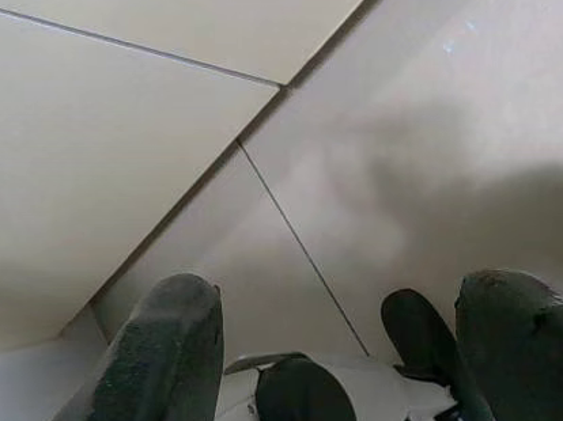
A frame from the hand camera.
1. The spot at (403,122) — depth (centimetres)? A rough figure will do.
Maybe 67 centimetres.
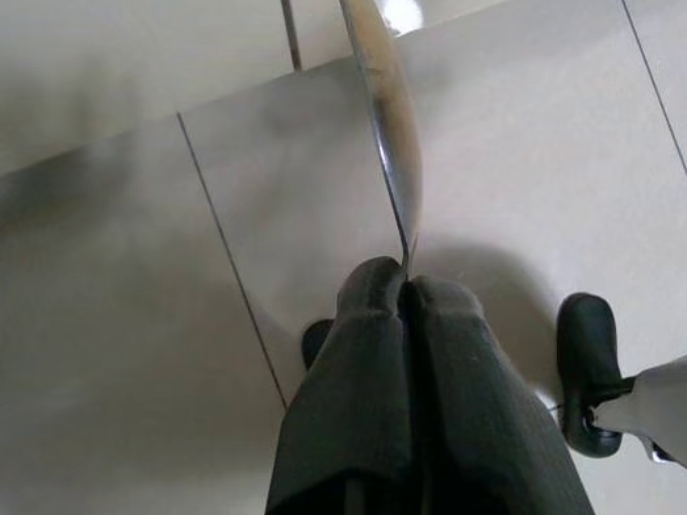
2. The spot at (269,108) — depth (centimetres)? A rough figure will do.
Maybe 65 centimetres.
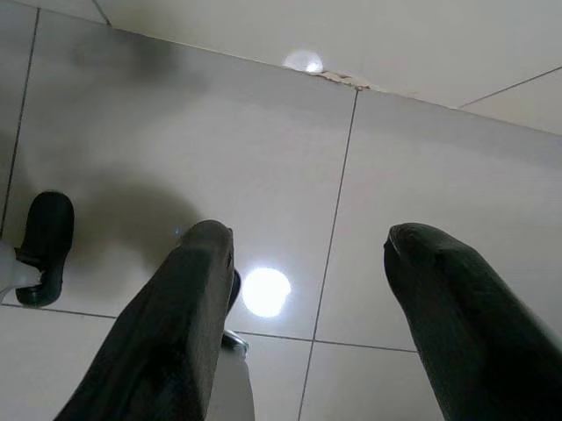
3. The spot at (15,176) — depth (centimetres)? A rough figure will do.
Maybe 62 centimetres.
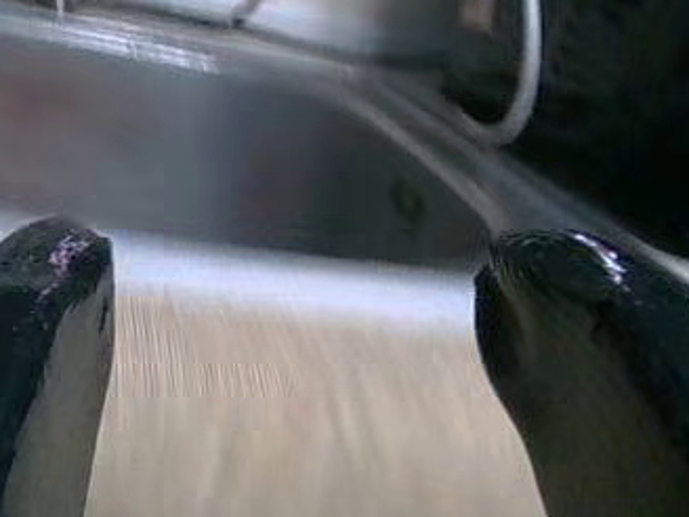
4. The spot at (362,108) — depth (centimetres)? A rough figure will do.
Maybe 65 centimetres.
